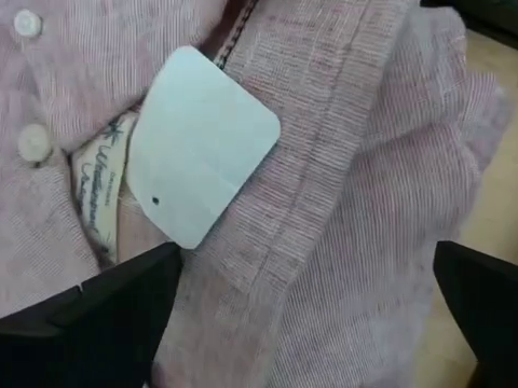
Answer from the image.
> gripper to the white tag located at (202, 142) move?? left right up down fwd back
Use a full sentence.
The fingertips will meet the white tag located at (202, 142) after a gripper-frame move of 0.029 meters left, 0.036 meters up and 0.004 meters back.
